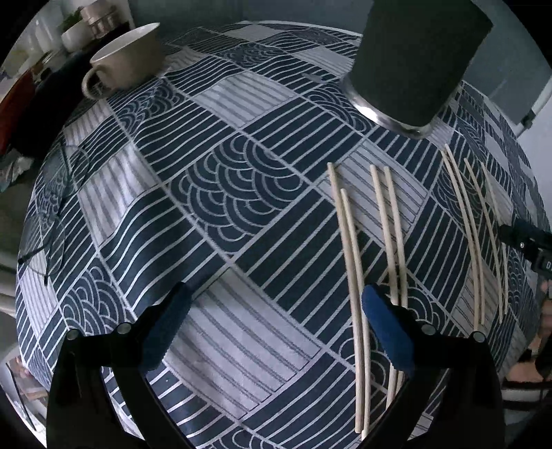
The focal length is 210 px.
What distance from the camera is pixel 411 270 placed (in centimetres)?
12.6

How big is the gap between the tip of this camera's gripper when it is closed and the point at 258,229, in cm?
3.4

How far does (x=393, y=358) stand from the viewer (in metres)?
0.062

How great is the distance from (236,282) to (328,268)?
5.5 cm

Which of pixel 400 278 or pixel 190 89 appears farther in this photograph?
pixel 190 89

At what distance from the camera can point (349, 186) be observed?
0.476 feet

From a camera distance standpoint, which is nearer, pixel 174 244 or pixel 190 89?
pixel 174 244

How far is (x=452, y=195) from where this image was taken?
5.95 inches

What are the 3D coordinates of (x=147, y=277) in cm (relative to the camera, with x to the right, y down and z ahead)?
(-8.1, 3.3, 11.4)

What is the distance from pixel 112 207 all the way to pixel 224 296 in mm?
113

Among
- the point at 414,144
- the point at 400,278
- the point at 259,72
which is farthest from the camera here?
the point at 259,72

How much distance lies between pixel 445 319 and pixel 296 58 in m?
0.321

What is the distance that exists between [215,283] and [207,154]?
0.094m

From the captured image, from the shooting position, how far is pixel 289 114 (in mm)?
167

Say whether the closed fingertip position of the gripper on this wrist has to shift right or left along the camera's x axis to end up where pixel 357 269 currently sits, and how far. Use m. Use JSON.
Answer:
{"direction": "right", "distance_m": 0.051}

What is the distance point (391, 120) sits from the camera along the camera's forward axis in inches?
6.57

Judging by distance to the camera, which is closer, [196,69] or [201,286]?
[201,286]

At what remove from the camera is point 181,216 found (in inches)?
5.13

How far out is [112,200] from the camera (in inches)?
5.16

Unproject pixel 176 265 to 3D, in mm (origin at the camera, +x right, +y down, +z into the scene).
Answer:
(-61, 25, 119)

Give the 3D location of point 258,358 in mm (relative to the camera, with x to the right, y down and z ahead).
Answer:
(-9, 76, 104)

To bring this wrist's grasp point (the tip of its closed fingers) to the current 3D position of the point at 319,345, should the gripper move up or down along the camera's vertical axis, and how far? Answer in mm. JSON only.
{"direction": "down", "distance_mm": 36}

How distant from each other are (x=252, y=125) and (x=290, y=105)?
0.044m

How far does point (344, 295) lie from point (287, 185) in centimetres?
8.1

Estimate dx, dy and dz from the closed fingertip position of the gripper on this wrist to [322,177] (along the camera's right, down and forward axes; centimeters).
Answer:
(3.3, -6.9, 1.5)

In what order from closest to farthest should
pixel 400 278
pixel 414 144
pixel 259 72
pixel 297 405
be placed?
pixel 297 405 < pixel 400 278 < pixel 414 144 < pixel 259 72

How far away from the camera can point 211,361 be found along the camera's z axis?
0.101 meters
